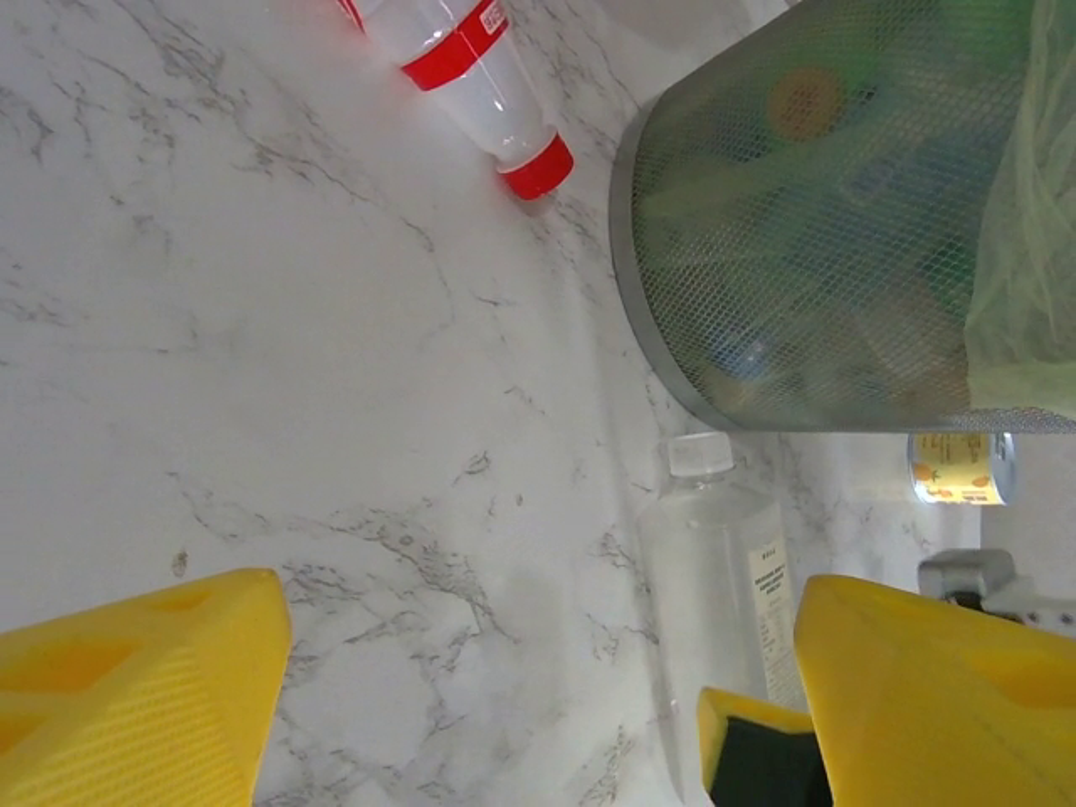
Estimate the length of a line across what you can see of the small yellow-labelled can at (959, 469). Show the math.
Real span ≈ 8.4 cm
Edges: (910, 469), (1014, 469)
Span in the image = 1014 − 910 = 104 px
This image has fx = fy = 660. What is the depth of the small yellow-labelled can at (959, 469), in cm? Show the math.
Depth = focal length × real span ÷ span in the image = 660 × 8.4 ÷ 104 = 53.3 cm
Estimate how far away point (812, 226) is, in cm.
26.7
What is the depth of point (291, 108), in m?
0.236
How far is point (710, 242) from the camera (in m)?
0.302
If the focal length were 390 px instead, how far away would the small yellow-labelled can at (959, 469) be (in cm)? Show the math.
Depth = focal length × real span ÷ span in the image = 390 × 8.4 ÷ 104 = 31.5 cm
